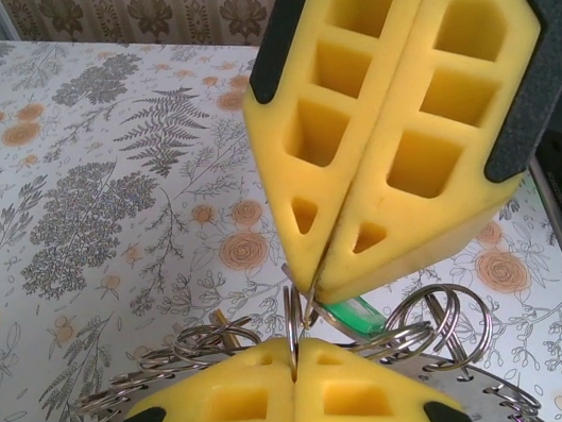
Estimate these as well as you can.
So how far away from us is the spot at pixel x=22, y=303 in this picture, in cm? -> Approximately 31.4 centimetres.
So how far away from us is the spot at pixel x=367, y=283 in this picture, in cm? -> Approximately 7.7 centimetres.
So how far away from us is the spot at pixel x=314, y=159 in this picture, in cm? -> Approximately 8.8 centimetres.
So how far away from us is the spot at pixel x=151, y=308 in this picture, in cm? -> Approximately 30.7 centimetres.
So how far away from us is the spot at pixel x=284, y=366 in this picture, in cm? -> Approximately 7.7 centimetres.
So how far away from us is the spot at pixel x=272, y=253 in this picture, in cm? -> Approximately 33.6 centimetres.
